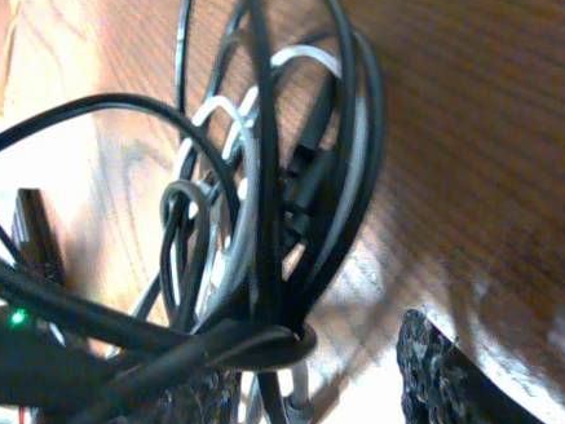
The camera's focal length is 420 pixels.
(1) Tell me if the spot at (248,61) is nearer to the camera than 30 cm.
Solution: Yes
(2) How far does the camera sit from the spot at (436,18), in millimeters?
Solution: 114
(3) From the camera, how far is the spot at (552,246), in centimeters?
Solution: 8.9
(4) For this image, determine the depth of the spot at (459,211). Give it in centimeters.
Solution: 10.7
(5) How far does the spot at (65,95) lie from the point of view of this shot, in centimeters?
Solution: 45.2
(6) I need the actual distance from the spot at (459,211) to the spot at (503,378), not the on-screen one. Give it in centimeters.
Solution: 4.1
